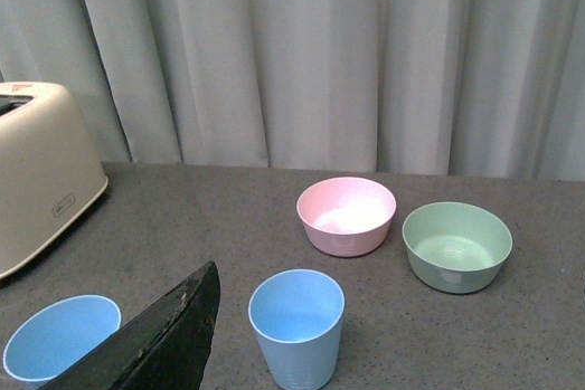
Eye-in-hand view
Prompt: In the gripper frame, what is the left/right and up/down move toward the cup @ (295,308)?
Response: left by 65 mm / down by 240 mm

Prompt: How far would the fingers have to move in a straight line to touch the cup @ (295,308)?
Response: 327 mm

